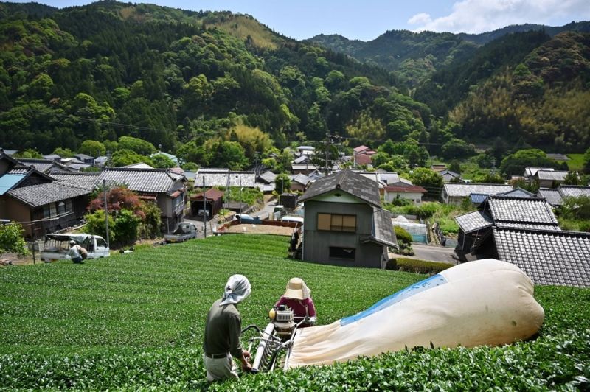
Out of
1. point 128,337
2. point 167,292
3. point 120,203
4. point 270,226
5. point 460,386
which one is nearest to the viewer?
point 460,386

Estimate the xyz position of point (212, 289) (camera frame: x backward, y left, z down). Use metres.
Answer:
(-14.23, 3.11, 3.52)

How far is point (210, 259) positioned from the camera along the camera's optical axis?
20.6 meters

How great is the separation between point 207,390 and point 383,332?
2.81 m

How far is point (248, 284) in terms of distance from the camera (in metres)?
5.16

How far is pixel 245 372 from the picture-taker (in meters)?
5.53

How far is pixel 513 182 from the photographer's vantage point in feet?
202

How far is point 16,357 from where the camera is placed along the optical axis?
7055 mm

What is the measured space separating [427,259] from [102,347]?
28365mm

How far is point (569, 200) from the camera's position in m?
41.4

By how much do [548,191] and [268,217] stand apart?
36.3 metres

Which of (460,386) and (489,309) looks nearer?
(460,386)

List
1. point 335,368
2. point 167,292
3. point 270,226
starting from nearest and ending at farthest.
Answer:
point 335,368 → point 167,292 → point 270,226

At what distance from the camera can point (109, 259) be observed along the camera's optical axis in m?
18.8

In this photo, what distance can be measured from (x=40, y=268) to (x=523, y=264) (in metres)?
19.7

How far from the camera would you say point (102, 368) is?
21.4 feet

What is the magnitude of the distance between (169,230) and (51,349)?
2853cm

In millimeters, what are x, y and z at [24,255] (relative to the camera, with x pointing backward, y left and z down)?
(-22078, 15831, 3477)

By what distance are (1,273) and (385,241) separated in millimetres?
19704

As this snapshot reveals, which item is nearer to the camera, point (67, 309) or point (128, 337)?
point (128, 337)

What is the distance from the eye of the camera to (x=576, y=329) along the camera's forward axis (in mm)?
6359

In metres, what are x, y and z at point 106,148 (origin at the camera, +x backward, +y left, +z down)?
(-79.88, 39.93, -10.08)

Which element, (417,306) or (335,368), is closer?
(335,368)
